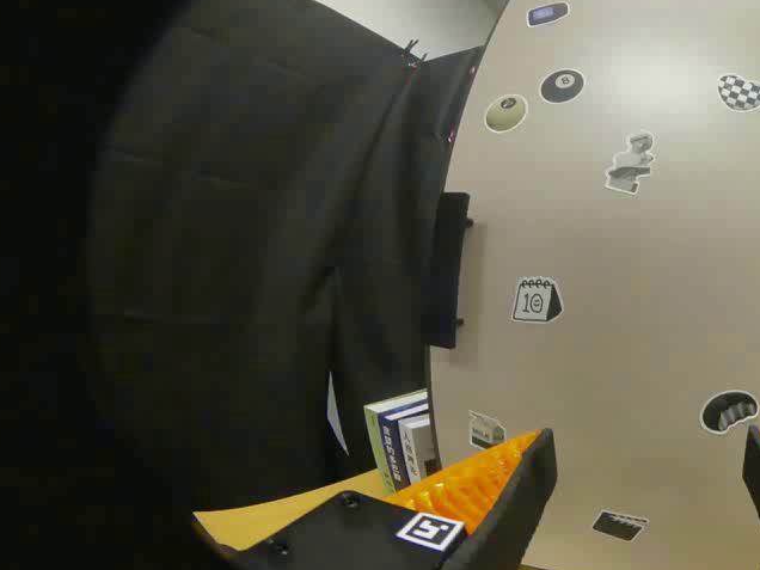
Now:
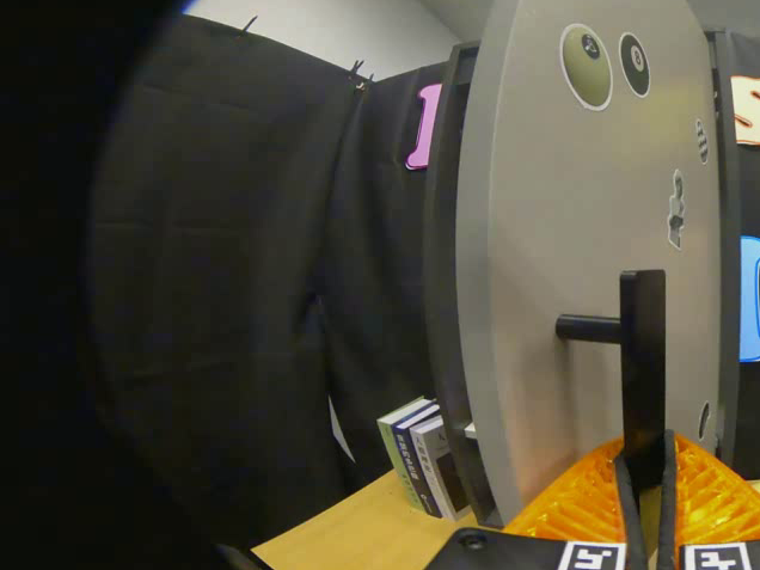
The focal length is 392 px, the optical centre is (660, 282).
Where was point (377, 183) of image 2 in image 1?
[415, 159]
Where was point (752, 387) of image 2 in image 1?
out of view
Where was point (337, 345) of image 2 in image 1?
[354, 314]
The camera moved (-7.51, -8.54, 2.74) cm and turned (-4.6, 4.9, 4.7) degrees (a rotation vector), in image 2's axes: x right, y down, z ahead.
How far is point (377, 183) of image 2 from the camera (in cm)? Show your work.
In image 1: (415, 159)
Lens distortion: too large to triangulate
Depth by eye ≈ 79.7 cm
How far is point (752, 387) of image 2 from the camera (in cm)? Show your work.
In image 1: out of view, so can't triangulate
Depth by eye ≈ 75.6 cm
